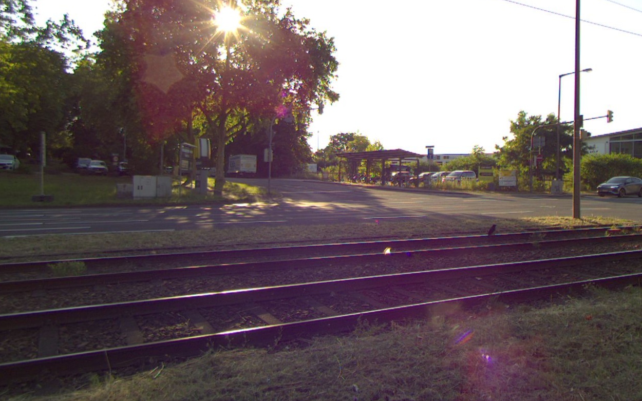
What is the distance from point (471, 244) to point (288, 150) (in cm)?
6628

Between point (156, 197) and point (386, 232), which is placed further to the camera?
point (156, 197)

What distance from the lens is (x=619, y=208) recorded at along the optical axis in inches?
842

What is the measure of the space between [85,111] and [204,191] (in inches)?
904

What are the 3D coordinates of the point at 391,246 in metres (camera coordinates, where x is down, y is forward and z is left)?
(0.94, 10.82, -1.51)

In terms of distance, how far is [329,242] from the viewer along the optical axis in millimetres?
10697

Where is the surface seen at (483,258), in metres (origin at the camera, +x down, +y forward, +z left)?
(0.99, 9.11, -2.95)

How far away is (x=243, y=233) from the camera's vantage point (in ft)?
36.6

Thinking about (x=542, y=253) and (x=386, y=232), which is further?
(x=386, y=232)

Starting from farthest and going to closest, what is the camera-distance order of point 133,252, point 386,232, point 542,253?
1. point 386,232
2. point 542,253
3. point 133,252

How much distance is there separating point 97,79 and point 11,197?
23439 millimetres

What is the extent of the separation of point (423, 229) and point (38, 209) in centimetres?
1521

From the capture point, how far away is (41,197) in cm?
2432

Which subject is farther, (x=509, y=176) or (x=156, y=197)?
(x=509, y=176)

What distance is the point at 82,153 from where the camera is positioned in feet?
206

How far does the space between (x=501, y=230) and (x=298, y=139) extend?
67.9 meters

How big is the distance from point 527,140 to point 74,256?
4436 cm

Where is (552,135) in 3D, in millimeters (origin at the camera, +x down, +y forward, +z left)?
(-5549, 43733, -20539)

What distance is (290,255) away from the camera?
959 centimetres

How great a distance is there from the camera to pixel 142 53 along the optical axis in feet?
102

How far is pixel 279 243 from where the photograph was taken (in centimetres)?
1076

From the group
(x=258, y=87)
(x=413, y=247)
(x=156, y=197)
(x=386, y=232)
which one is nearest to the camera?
(x=413, y=247)

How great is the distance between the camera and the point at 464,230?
13251 millimetres
